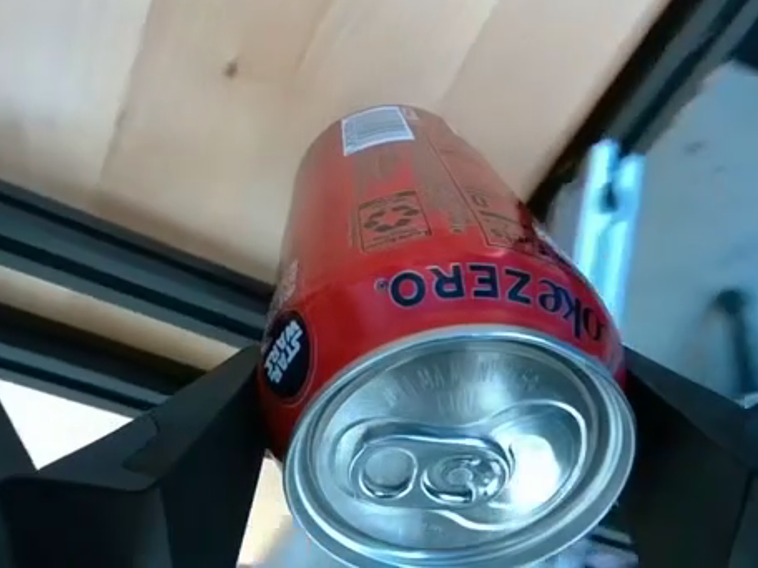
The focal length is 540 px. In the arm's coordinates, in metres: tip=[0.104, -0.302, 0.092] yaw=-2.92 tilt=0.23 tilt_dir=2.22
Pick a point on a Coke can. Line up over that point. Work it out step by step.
Coke can: at (449, 416)
Going straight down, the gripper lands at: (413, 368)
Error right in the picture: about -0.001 m
Error up in the picture: about 0.016 m (as if seen from straight overhead; perspective puts the point's pixel below the landing spot)
Picture right, in the arm's axes = (cos(yaw), sin(yaw)) = (cos(-2.92), sin(-2.92)) = (-0.976, -0.220)
Picture up, in the arm's axes = (-sin(yaw), cos(yaw)) = (0.220, -0.976)
Move = error right * picture right + error up * picture up = -0.001 * (-0.976, -0.220) + 0.016 * (0.220, -0.976) = (0.004, -0.015) m
New position = tip + move = (0.104, -0.302) + (0.004, -0.015) = (0.108, -0.317) m
Distance to move = sqrt(0.004^2 + (-0.015)^2) = 0.016 m
Lined up before moving (within 0.02 m)? 0.016 < 0.02, so yes
